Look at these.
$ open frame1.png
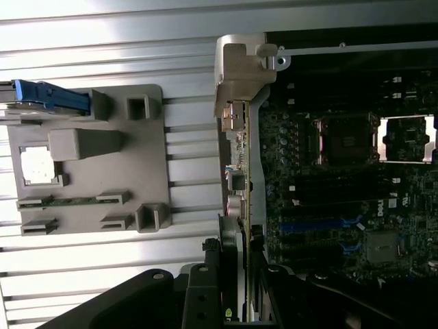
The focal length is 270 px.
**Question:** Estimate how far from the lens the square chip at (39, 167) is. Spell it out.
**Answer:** thirty-seven centimetres

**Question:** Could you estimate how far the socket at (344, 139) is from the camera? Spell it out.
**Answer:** thirty-seven centimetres

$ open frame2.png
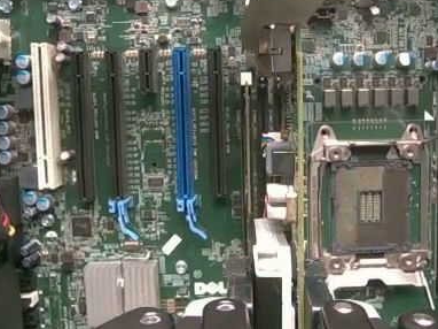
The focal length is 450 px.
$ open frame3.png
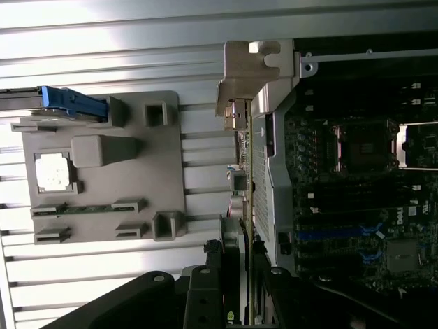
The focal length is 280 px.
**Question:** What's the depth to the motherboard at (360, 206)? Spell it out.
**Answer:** thirty-eight centimetres

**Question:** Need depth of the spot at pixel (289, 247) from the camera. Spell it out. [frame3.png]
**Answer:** twenty-three centimetres

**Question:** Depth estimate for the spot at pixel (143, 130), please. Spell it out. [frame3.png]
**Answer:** thirty-eight centimetres

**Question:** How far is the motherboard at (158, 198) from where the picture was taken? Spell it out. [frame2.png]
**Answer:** twenty-nine centimetres

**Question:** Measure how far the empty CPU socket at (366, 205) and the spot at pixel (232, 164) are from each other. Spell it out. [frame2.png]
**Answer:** nine centimetres

